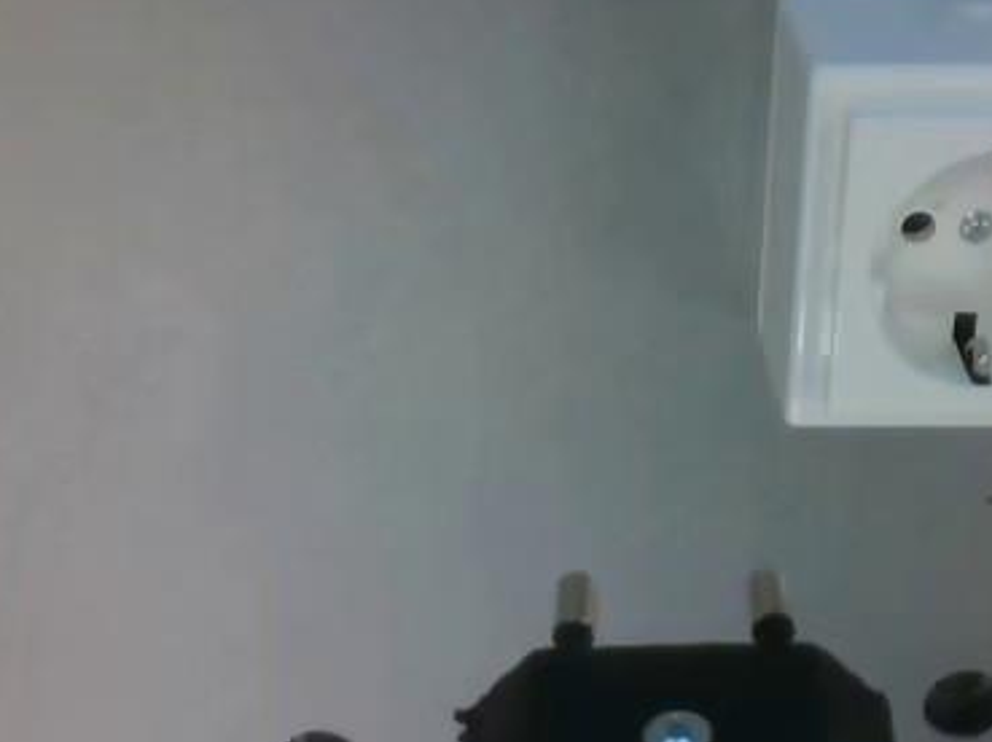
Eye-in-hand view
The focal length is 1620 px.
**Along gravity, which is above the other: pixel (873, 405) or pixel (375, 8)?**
pixel (873, 405)

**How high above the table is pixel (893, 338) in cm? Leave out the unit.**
5.0

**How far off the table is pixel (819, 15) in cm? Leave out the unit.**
2.0

